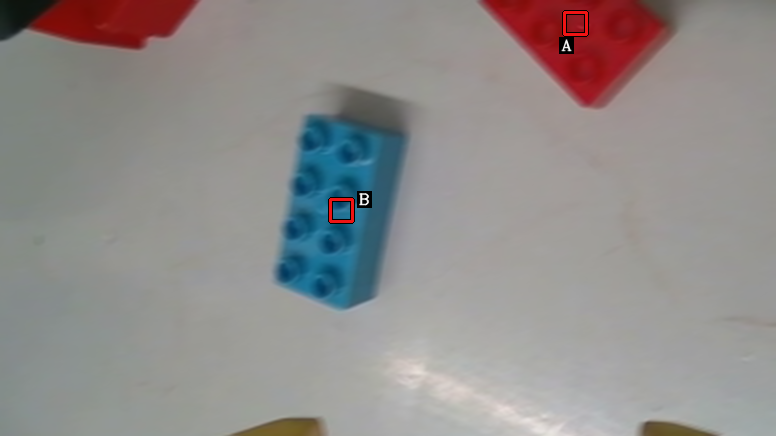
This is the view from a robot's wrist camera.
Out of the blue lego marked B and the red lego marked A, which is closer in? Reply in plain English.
The red lego, I think.
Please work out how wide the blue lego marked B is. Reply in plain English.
The blue lego marked B: about 0.036 metres.
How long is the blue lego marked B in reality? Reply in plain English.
0.065 metres end to end.
